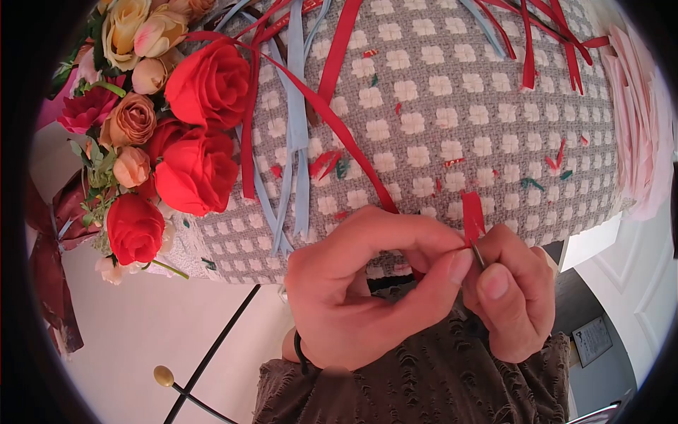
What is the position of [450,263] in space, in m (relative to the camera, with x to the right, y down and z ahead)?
(0.038, 0.022, 0.082)

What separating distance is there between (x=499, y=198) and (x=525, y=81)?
0.262 feet

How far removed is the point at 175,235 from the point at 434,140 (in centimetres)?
28.2

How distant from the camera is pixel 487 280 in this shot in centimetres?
8.3

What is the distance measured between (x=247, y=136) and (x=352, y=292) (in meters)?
0.125

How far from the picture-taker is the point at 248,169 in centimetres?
13.3

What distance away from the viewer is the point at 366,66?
0.340 feet

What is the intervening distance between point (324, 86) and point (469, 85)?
3.32 inches

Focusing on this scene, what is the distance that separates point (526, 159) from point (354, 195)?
0.118 m

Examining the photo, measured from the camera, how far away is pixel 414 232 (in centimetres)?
8.3

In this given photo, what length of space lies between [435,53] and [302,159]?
0.103 metres

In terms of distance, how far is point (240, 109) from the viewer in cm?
11.2

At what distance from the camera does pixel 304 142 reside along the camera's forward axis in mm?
122

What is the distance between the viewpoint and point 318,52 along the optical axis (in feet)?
0.338

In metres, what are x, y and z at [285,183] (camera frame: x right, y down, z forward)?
(-0.046, -0.018, 0.134)

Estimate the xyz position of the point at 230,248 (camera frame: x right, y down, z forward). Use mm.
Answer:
(-117, 36, 174)

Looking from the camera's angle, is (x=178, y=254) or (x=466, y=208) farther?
(x=178, y=254)

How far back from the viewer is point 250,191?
5.45 inches

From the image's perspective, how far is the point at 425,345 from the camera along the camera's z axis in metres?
0.225
